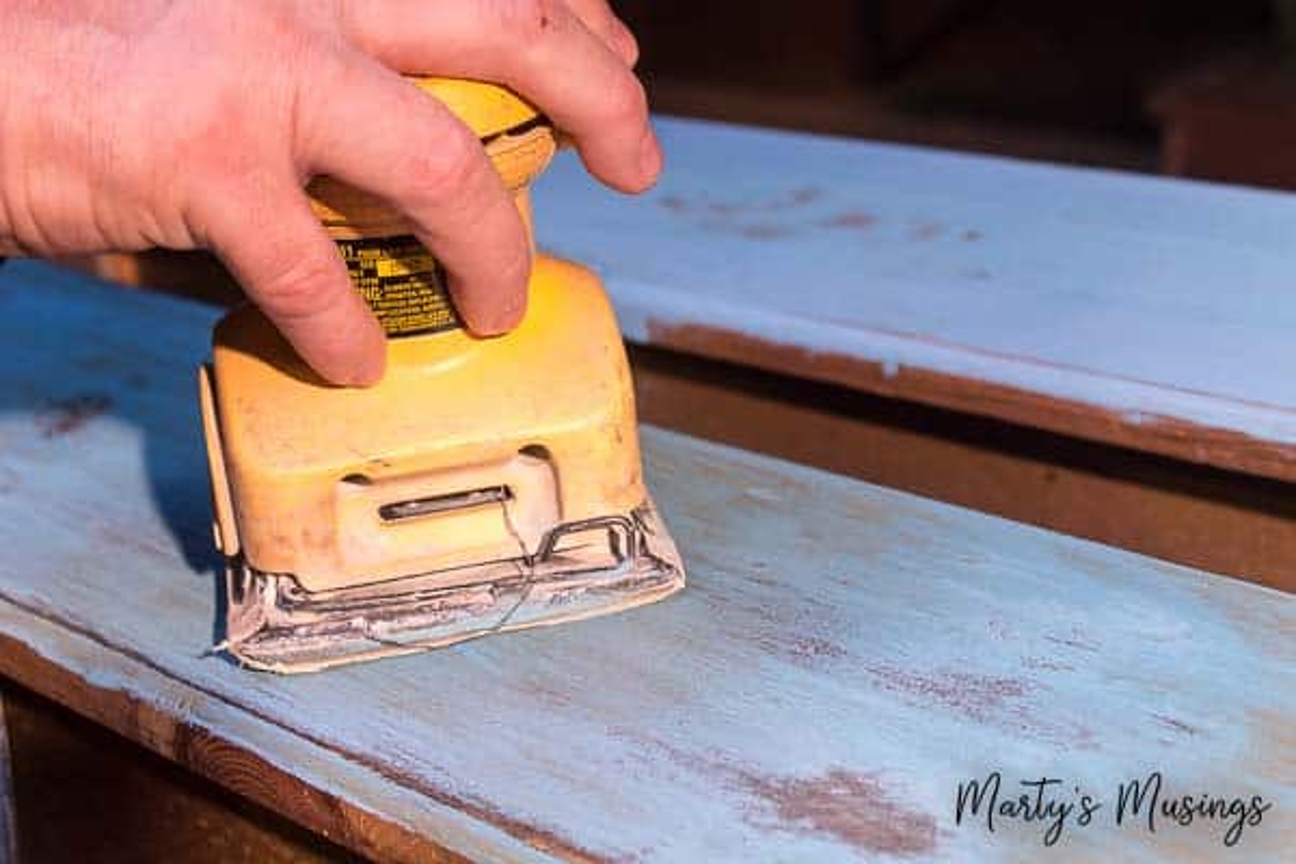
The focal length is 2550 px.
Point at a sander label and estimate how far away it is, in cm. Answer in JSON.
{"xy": [400, 284], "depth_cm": 61.1}
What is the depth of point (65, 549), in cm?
67.0
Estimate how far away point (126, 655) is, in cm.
61.8
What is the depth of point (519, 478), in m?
0.62
